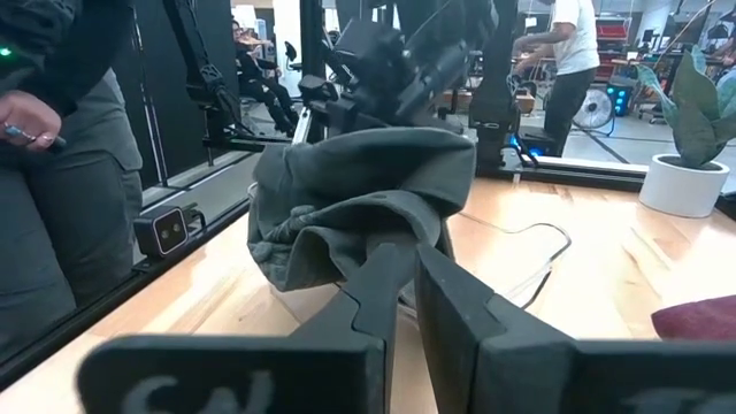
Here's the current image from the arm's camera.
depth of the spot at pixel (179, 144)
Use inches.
130.6 in
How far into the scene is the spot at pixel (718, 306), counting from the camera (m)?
0.360 m
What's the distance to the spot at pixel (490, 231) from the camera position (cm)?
54.6 cm
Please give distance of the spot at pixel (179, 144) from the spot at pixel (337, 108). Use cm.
344.8 cm
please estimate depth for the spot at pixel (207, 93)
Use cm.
85.9 cm
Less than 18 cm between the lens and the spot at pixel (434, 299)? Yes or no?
Yes
